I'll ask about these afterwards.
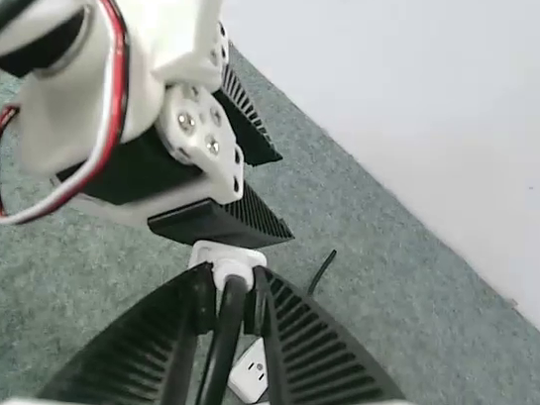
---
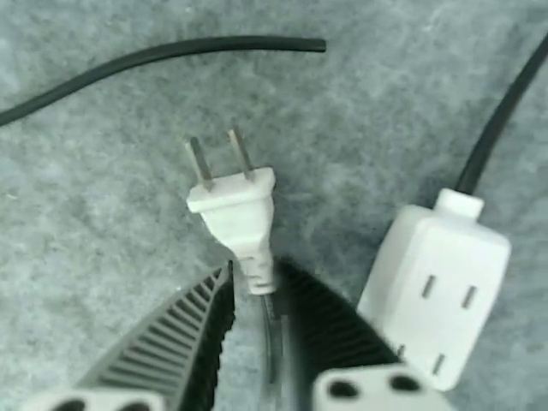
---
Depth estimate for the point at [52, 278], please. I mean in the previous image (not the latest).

around 36.1 cm

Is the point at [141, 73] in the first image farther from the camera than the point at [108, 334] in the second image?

nope

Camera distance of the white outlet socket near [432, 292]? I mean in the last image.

around 10.7 cm

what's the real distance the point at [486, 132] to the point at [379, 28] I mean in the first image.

around 16.1 cm

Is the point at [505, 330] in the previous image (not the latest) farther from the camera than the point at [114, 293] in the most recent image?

yep

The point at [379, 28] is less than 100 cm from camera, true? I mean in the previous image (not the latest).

yep

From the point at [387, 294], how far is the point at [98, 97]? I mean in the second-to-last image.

around 44.1 cm

